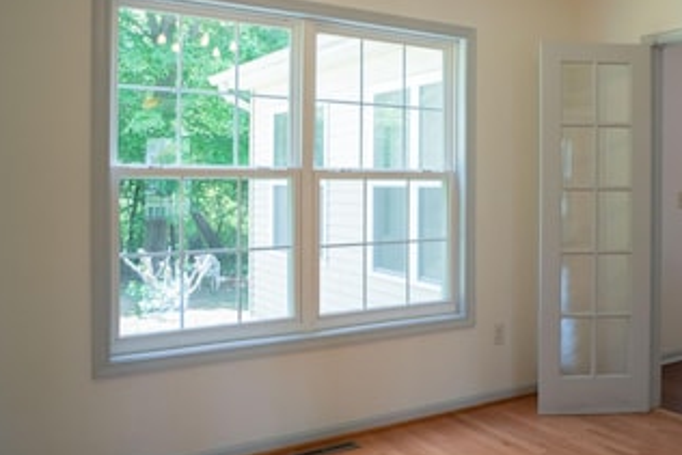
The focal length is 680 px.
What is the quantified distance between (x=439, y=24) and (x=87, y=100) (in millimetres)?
1898

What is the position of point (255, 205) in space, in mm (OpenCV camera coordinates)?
(-409, -120, 3619)

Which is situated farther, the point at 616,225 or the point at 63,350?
the point at 616,225

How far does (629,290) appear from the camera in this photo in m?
3.87

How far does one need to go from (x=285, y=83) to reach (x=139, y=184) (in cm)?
87

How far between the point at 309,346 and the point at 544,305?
1.39m

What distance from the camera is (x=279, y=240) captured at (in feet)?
12.1

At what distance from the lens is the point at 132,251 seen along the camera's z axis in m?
3.42

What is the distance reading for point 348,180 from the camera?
381 cm

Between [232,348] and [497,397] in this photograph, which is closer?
[232,348]

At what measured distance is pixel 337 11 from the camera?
3612mm

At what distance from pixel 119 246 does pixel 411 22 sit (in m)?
1.91

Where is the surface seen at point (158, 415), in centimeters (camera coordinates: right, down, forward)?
(-80, 84, 343)

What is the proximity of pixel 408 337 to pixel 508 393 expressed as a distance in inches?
33.5

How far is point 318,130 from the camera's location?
3.71 meters

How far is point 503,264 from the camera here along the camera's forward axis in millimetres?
4239

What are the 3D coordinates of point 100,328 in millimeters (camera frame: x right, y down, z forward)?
(-1009, 426, 3279)

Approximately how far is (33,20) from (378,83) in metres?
1.68

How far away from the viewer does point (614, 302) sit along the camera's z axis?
12.8 ft

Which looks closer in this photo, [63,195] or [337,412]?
[63,195]

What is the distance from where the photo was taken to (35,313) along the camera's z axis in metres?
3.18
